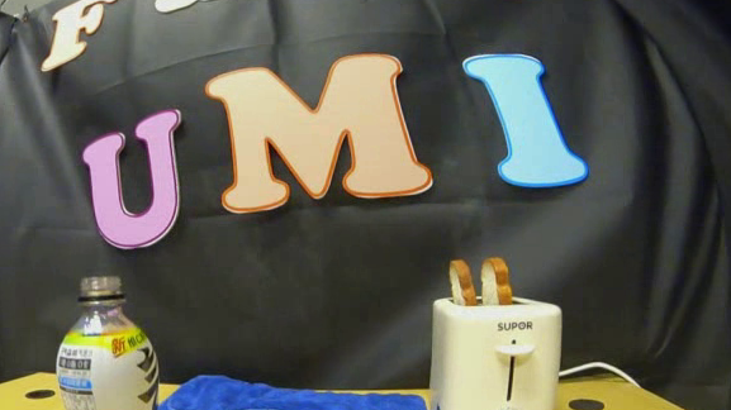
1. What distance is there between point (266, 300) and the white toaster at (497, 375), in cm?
It comes to 45.9 centimetres.
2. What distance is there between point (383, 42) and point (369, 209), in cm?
It comes to 43.0 centimetres.
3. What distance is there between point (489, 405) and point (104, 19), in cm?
It comes to 139.6 centimetres.
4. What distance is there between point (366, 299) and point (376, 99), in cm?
It comes to 42.4 centimetres.
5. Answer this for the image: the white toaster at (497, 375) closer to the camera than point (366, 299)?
yes
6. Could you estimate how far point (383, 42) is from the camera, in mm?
831 millimetres from the camera.
